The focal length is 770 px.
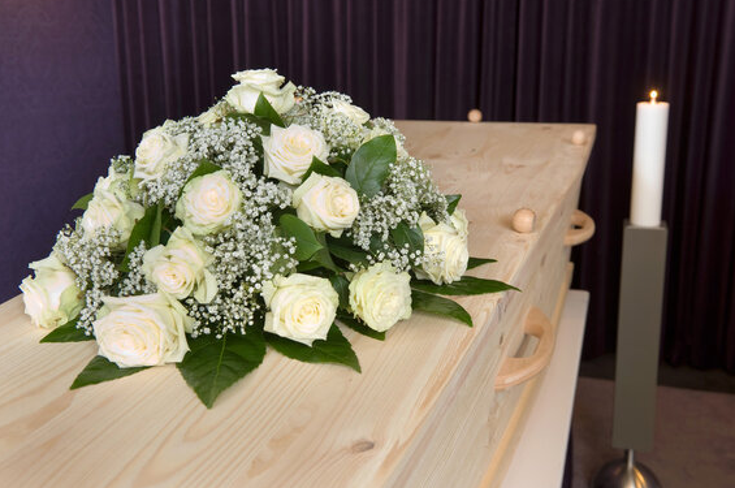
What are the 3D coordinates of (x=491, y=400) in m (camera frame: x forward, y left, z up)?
(1.00, -0.16, -0.20)

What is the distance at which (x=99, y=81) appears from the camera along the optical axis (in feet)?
11.2

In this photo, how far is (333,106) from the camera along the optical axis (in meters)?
1.03

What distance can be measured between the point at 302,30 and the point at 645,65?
1.33m

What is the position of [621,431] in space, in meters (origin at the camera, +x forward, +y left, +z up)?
(1.88, -0.61, -0.45)

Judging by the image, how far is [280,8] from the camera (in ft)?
10.4

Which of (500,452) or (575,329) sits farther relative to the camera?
(575,329)

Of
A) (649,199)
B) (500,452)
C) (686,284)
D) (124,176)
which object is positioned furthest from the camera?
(686,284)

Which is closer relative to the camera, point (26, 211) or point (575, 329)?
point (575, 329)

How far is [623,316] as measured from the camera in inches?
69.9

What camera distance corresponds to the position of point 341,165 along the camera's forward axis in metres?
0.92

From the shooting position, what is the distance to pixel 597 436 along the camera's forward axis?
2.43 meters

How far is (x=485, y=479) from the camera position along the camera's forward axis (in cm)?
108

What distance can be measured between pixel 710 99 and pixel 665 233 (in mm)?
1180

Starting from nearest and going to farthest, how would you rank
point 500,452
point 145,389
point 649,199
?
1. point 145,389
2. point 500,452
3. point 649,199

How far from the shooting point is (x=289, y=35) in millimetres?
3148

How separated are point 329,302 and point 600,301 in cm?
232

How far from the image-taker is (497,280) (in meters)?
0.91

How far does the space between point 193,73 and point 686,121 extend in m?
2.01

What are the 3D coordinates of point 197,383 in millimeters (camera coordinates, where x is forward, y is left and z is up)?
(682, 150, -122)

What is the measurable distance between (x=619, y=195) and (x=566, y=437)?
1.68m

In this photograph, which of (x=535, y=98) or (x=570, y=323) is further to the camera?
(x=535, y=98)

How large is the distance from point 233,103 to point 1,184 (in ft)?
7.66
